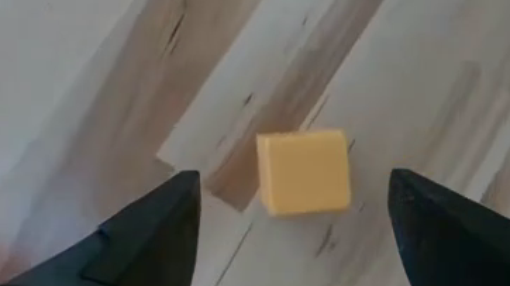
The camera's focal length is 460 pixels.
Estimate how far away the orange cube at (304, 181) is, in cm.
17.2
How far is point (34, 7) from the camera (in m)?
0.187
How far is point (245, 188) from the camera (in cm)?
19.6
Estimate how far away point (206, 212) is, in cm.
19.3
